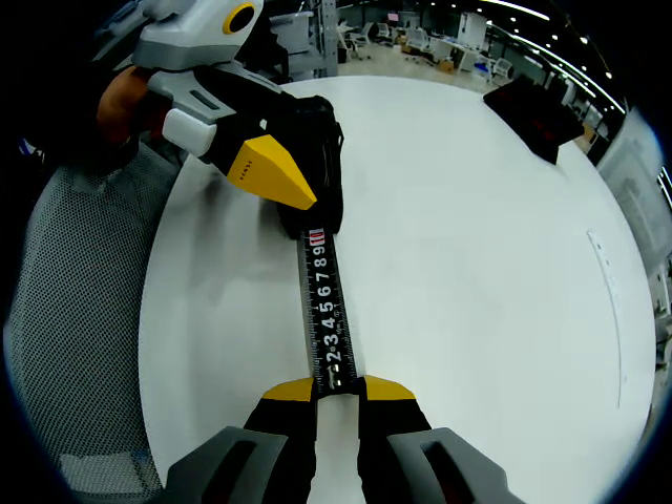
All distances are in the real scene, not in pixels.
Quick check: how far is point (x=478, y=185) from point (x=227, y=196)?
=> 25.9 centimeters
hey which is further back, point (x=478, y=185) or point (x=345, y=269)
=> point (x=478, y=185)
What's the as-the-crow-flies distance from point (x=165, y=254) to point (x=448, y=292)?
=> 25.3 centimeters
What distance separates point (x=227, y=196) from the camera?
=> 19.7 centimeters
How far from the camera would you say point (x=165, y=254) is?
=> 17.1 centimeters
